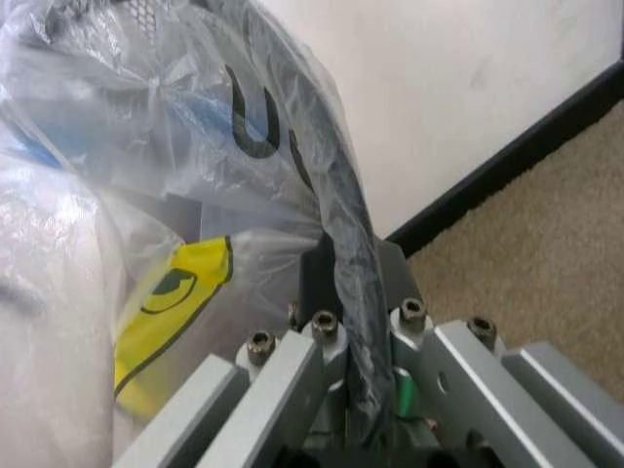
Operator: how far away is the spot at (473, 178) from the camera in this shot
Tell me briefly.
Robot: Approximately 45.6 centimetres.
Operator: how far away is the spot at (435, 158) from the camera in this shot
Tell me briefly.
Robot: Approximately 43.4 centimetres.
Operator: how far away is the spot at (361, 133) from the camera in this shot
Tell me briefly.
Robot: Approximately 39.9 centimetres.
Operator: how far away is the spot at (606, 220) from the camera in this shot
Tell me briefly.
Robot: Approximately 38.1 centimetres.
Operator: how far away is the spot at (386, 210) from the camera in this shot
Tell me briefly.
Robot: Approximately 46.6 centimetres.
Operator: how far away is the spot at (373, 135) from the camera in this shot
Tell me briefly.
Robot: Approximately 40.3 centimetres.
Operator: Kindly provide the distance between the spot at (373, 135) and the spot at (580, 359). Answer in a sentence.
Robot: My estimate is 29.4 centimetres.
